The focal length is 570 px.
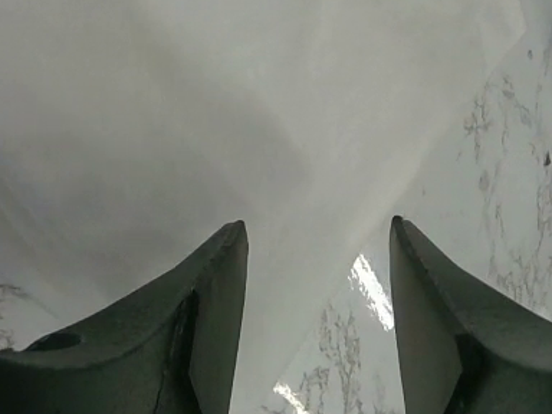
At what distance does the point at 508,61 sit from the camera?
1.095 feet

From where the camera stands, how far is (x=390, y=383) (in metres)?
0.29

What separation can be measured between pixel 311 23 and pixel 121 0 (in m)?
0.06

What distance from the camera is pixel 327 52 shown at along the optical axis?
19.1cm

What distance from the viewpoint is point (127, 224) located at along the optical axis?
0.18m

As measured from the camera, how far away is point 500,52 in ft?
1.05

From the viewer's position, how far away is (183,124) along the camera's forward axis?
186mm

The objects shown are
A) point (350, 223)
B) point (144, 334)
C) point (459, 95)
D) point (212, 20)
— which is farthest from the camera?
point (459, 95)

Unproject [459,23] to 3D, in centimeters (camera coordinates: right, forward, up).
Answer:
(9.6, 28.2, 9.6)

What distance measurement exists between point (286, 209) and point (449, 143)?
4.86 inches

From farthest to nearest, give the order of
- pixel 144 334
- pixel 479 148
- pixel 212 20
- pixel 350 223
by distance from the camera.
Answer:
pixel 479 148 > pixel 350 223 > pixel 212 20 > pixel 144 334

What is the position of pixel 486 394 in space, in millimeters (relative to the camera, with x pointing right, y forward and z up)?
(23, 62, -21)

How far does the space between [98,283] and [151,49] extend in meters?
0.07

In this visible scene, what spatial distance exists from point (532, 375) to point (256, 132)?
16.6 cm

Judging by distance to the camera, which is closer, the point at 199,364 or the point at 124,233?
the point at 199,364

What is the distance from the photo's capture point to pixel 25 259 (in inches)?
6.27

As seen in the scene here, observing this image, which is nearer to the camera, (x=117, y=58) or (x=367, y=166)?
(x=117, y=58)

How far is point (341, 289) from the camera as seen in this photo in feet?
0.84

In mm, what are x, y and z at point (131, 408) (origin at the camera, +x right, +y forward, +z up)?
(-15, 64, -22)

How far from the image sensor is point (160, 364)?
7.4 cm

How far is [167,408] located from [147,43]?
124 mm

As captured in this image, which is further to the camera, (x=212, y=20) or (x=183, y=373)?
(x=212, y=20)

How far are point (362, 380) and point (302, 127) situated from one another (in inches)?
5.23
